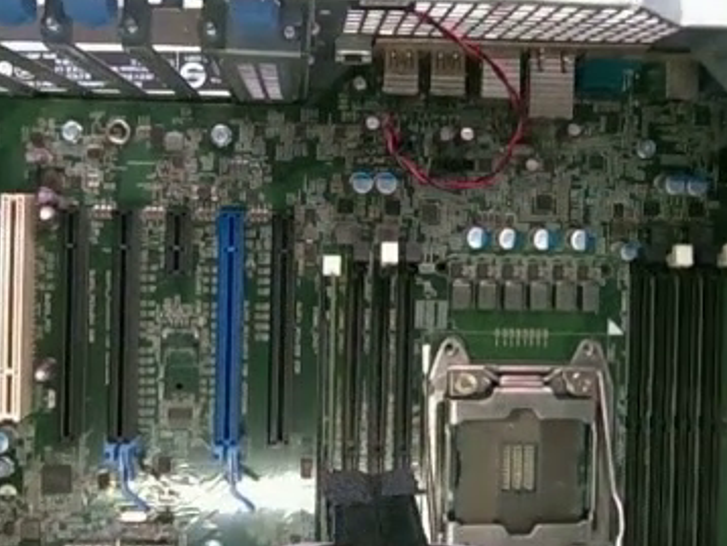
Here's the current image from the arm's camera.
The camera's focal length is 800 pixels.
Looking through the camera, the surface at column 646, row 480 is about 34.1 cm away.
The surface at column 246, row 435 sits 32.7 cm from the camera.
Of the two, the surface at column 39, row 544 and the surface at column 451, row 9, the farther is the surface at column 39, row 544.
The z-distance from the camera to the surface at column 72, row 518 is 32.5 cm.
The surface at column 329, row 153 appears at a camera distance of 32.0 cm.
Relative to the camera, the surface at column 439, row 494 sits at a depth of 33.4 cm.
